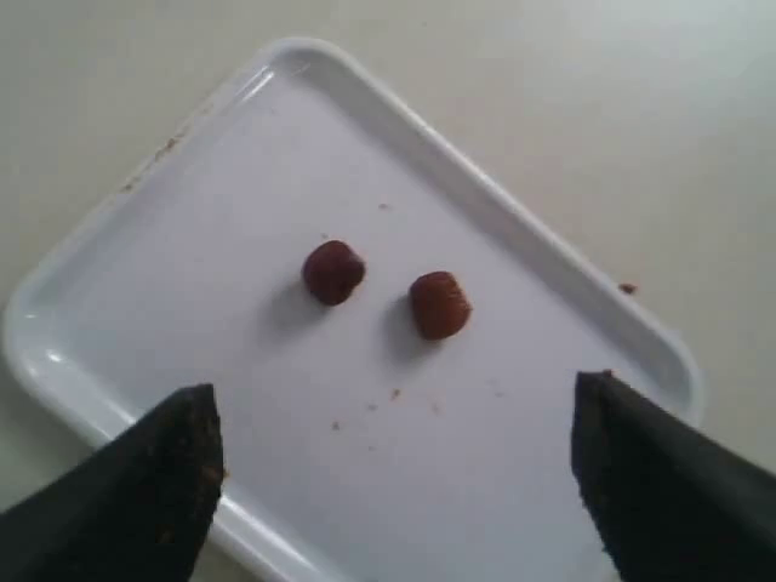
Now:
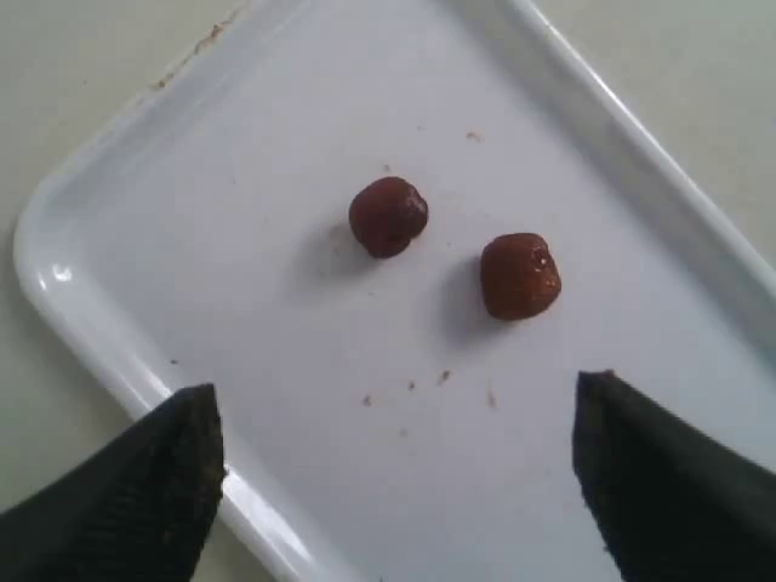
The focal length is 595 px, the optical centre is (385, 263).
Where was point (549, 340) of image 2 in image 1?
[467, 352]
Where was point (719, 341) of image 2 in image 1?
[582, 334]
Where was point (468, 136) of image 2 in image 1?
[381, 206]
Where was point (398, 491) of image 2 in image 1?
[370, 499]
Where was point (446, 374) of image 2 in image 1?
[397, 392]
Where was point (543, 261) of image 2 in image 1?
[455, 290]
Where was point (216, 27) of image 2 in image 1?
[172, 139]
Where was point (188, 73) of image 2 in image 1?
[153, 176]
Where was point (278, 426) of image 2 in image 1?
[260, 462]
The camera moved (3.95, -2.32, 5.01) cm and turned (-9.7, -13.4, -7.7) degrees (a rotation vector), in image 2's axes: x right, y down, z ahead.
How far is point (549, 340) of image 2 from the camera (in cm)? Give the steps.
Same point in image 1: (467, 352)
Lens distortion: small
Corrected for the turn = (467, 352) rotated by (9.7, 13.4, 7.7) degrees = (607, 273)
Shift in y = 273 − 340 = -67 px
Pixels from centre = 273 − 263 = 10 px
Depth = (focal length × move down − pixels from centre × move ahead) ÷ shift = (595 × (-2.32) − 10 × 5.01) ÷ (-67) = (-1380.4 − 50.1) ÷ (-67) = -1430.5 ÷ (-67) = 21.4 cm
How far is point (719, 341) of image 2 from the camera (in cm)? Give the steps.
Same point in image 1: (582, 334)
Lens distortion: small
Corrected for the turn = (582, 334) rotated by (9.7, 13.4, 7.7) degrees = (743, 273)
Shift in y = 273 − 341 = -68 px
Pixels from centre = 273 − 263 = 10 px
Depth = (focal length × move down − pixels from centre × move ahead) ÷ shift = (595 × (-2.32) − 10 × 5.01) ÷ (-68) = (-1380.4 − 50.1) ÷ (-68) = -1430.5 ÷ (-68) = 21.0 cm
